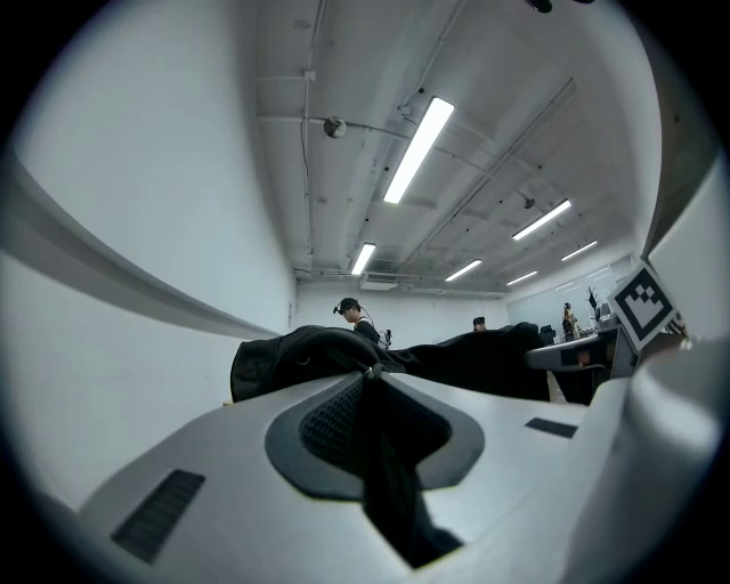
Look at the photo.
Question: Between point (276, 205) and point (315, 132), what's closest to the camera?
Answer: Point (315, 132)

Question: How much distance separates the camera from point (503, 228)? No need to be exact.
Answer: Roughly 349cm

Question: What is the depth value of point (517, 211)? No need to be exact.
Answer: Roughly 290cm

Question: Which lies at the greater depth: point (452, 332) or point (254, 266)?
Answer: Point (452, 332)

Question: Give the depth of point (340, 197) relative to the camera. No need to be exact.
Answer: Roughly 239cm

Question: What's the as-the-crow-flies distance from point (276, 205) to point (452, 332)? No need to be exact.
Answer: Roughly 563cm

